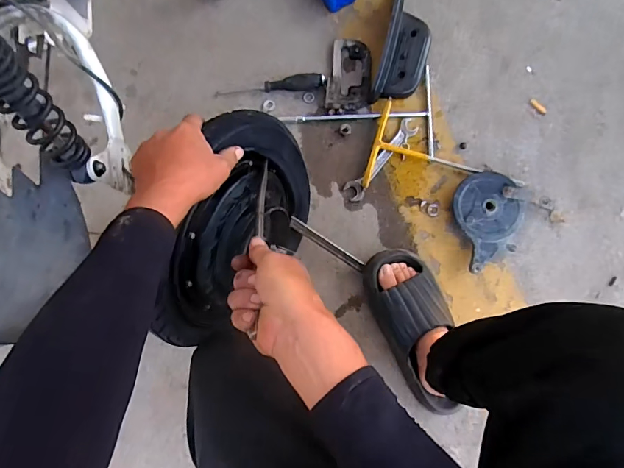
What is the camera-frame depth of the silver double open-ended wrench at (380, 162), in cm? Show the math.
Edges: (414, 127), (349, 201)
True size across the line of sight ≈ 18.4 cm
Size in pixels = √((414 − 349)² + (201 − 127)²) = 98 px
Focal length ≈ 410 px
Depth = focal length × true size / size in pixels = 410 × 18.4 / 98 = 77.0 cm
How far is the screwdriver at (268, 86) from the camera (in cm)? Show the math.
Edges: (216, 92), (325, 87)
True size across the line of sight ≈ 20.7 cm
Size in pixels = √((325 − 216)² + (92 − 87)²) = 109 px
Depth = focal length × true size / size in pixels = 410 × 20.7 / 109 = 77.9 cm
